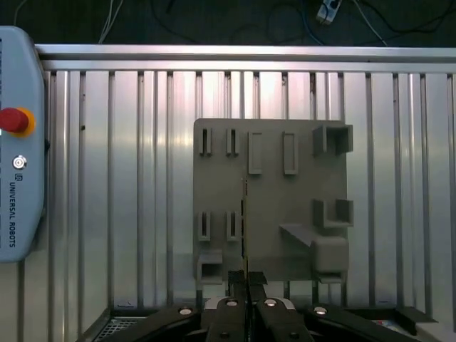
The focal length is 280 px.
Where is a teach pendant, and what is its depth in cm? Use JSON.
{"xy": [18, 149], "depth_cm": 34.4}
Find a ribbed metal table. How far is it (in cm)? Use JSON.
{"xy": [128, 178], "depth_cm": 38.1}
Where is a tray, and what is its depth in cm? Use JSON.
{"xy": [285, 199], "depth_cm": 37.9}
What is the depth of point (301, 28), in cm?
123.8
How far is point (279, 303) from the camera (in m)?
0.115
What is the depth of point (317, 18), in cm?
123.9
